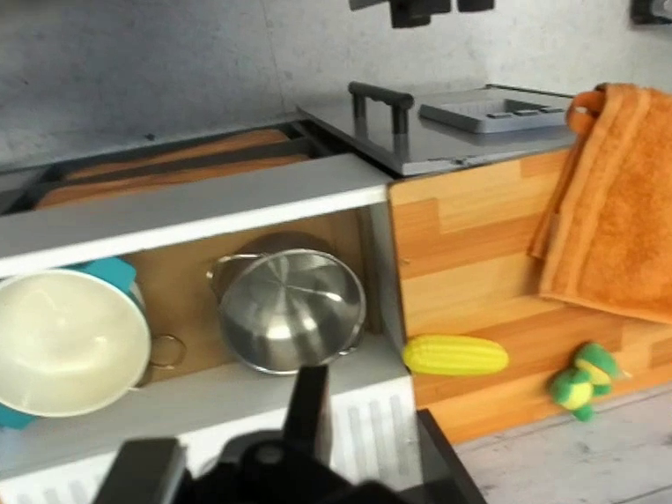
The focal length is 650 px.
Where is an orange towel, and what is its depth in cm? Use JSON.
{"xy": [652, 208], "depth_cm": 52.3}
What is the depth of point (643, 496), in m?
0.511
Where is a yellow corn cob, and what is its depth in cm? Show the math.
Position in the image: (453, 355)
Edges: (403, 355), (507, 355)
Apparent span = 507 - 403 = 104 px
Actual span ≈ 8.8 cm
Distance from the camera = focal length · actual span / apparent span = 650 · 8.8 / 104 = 55.0 cm
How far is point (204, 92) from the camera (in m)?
0.950
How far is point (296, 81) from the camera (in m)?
0.979
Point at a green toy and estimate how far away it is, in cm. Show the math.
Position in the image: (581, 384)
Edges: (565, 408), (607, 352)
Apparent span = √((607 - 565)² + (408 - 352)²) = 70 px
Actual span ≈ 6.3 cm
Distance from the camera = focal length · actual span / apparent span = 650 · 6.3 / 70 = 58.5 cm
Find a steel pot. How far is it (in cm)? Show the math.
Position in the image: (288, 289)
Edges: (219, 321), (359, 281)
Apparent span = √((359 - 219)² + (321 - 281)²) = 146 px
Actual span ≈ 11.7 cm
Distance from the camera = focal length · actual span / apparent span = 650 · 11.7 / 146 = 52.1 cm
